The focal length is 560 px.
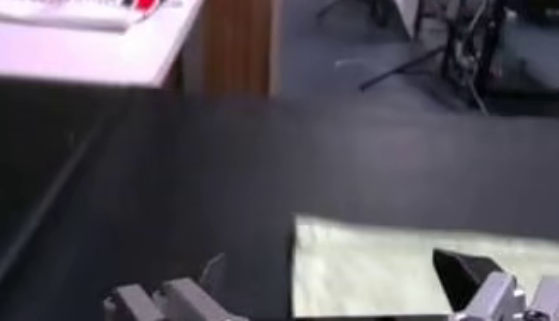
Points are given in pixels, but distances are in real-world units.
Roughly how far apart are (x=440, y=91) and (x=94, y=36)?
2.087m

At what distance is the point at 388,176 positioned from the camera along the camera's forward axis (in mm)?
499

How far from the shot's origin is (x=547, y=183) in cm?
50.6

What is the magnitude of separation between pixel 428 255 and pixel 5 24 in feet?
2.047

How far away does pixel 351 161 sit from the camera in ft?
1.692

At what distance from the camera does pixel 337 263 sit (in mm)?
400

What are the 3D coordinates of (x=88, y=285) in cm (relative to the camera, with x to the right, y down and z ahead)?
(-12.1, 7.9, 36.7)

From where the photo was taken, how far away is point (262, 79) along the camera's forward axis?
108.9cm

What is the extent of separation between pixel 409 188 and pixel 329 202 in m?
0.077

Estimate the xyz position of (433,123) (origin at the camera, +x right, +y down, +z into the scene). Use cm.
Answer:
(16.4, -3.9, 58.8)

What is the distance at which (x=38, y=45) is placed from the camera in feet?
2.299

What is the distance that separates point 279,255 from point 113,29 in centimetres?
48.4

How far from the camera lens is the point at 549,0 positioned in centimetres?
377.9

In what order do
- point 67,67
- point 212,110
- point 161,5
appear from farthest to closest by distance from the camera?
point 161,5
point 67,67
point 212,110

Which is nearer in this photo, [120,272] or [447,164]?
[120,272]

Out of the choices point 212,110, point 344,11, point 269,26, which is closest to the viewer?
point 212,110

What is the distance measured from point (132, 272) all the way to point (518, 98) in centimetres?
252.0

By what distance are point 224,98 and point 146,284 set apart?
268 mm

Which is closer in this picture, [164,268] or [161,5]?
[164,268]

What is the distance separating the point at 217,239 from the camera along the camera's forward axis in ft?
1.358

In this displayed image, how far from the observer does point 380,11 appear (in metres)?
3.508

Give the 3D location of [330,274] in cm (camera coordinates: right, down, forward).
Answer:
(3.6, 7.8, 39.1)

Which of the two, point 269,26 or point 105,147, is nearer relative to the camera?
point 105,147
